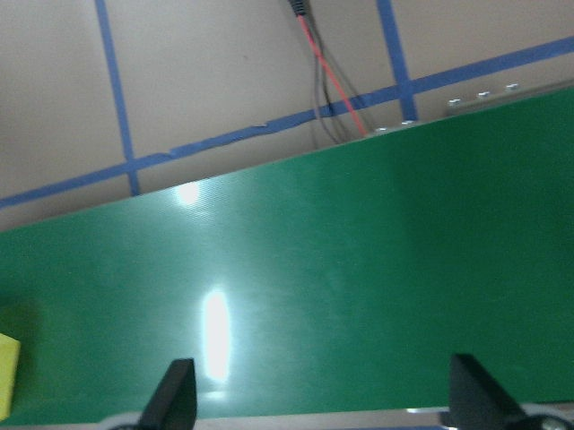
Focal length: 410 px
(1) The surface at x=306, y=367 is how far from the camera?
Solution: about 24.9 centimeters
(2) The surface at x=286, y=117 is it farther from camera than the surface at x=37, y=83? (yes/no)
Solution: no
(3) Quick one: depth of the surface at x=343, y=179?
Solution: about 24.0 centimeters
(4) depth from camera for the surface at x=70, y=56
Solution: about 39.7 centimeters
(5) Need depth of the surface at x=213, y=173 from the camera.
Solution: about 34.8 centimeters
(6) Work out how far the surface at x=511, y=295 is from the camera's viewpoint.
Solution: about 21.2 centimeters
